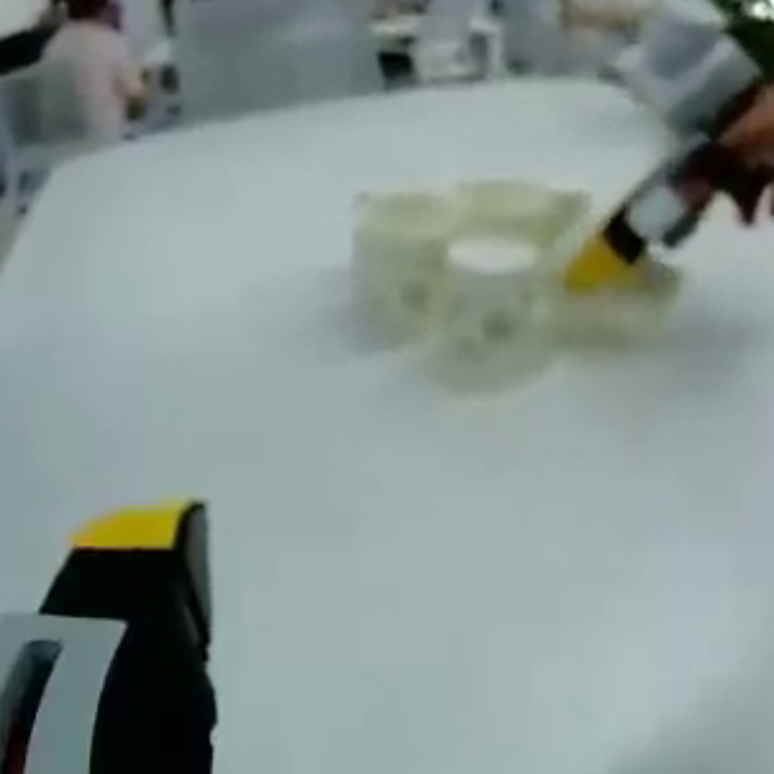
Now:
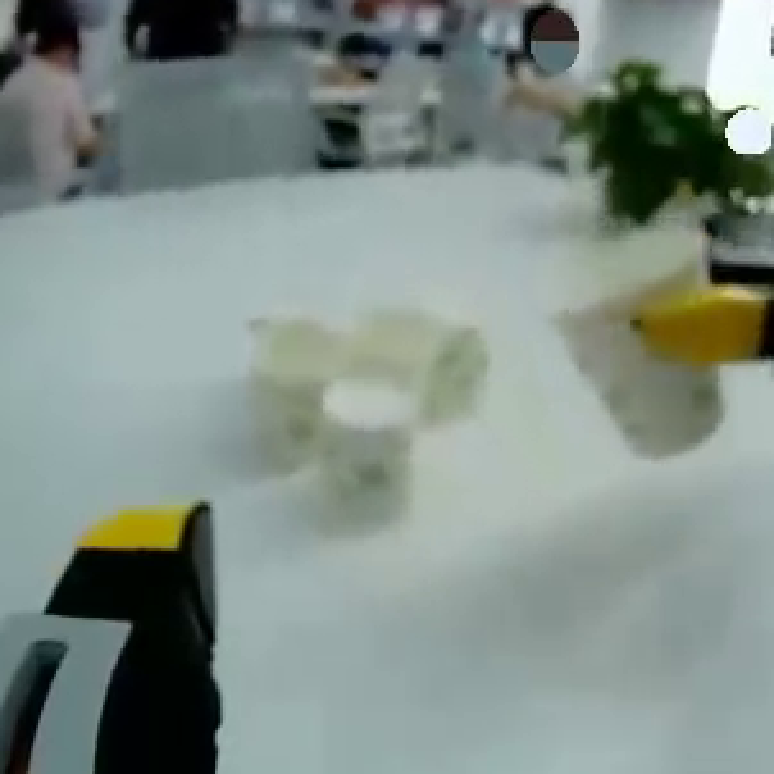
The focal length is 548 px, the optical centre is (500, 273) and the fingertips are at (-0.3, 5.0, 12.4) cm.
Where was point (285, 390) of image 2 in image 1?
[397, 255]
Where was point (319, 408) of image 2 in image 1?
[439, 262]
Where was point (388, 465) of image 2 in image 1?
[513, 316]
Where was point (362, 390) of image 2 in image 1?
[480, 244]
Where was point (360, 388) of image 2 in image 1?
[476, 243]
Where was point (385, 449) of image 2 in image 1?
[513, 296]
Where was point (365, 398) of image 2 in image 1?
[486, 248]
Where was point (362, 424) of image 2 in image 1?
[489, 268]
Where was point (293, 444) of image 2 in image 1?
[408, 311]
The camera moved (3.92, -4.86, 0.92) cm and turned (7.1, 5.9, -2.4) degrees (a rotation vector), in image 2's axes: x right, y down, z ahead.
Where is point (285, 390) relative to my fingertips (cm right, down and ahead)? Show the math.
In image 1: (397, 255)
Lens distortion: too large to triangulate
Depth by eye ~ 31.9 cm
Right of the camera ~ -13.4 cm
Down from the camera ~ 7.3 cm
Offset = (right, down, depth) - fingertips = (-13.4, 7.3, 31.9) - (-0.3, 5.0, 12.4) = (-13.1, 2.3, 19.5) cm
Between the fingers? no
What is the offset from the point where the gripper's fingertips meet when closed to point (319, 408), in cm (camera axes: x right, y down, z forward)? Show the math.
In image 1: (439, 262)
Lens distortion: too large to triangulate
Depth by eye ~ 33.4 cm
Right of the camera ~ -11.7 cm
Down from the camera ~ 8.7 cm
Offset = (right, down, depth) - fingertips = (-11.7, 8.7, 33.4) - (-0.3, 5.0, 12.4) = (-11.4, 3.7, 21.0) cm
Between the fingers? no
